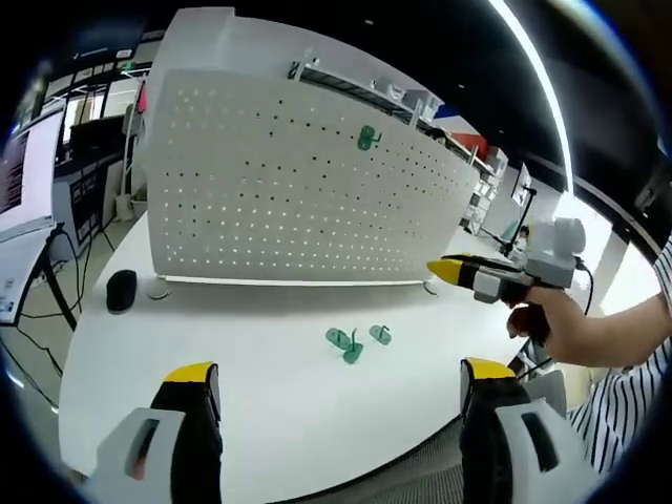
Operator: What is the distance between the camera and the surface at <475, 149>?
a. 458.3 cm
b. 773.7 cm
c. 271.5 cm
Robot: c
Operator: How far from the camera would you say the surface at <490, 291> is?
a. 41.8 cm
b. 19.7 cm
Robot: b
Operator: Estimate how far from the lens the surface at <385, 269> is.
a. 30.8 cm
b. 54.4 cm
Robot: b
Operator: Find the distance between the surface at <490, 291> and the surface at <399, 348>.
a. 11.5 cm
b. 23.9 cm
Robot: b
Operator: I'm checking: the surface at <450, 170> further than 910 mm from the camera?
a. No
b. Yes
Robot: a
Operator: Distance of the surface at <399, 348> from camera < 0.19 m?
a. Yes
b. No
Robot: b
